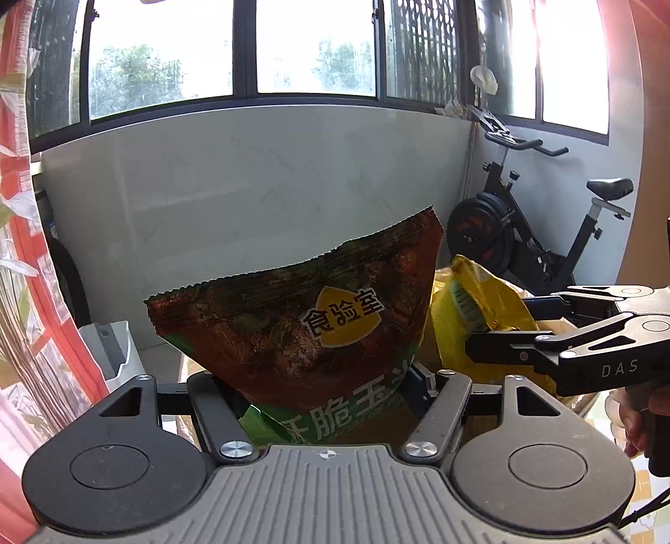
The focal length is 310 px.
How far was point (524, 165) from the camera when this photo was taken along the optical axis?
1.394 meters

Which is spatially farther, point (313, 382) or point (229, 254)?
point (229, 254)

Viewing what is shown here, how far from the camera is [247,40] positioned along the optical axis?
41.75 inches

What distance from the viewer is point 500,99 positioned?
1.499 meters

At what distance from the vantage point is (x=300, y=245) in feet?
4.831

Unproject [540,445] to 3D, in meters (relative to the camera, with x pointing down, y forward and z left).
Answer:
(0.037, 0.052, -0.049)

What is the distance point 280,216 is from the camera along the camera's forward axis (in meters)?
1.361

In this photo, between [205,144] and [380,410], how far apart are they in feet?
4.061

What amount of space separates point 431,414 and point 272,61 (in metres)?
1.543

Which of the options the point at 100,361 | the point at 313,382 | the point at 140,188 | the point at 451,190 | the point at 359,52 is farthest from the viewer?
the point at 451,190

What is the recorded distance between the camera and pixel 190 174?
1099 millimetres

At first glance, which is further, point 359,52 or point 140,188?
point 359,52

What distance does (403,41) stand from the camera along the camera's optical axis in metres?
1.412

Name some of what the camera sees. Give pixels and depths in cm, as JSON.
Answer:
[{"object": "green-and-brown corn snack bag", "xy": [301, 318], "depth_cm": 9.9}]

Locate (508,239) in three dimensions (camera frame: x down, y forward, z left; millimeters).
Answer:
(-227, 1398, -919)

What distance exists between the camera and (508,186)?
4.333ft

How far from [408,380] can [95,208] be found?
4.268 ft

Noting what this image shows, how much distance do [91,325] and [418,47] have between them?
219.5 centimetres
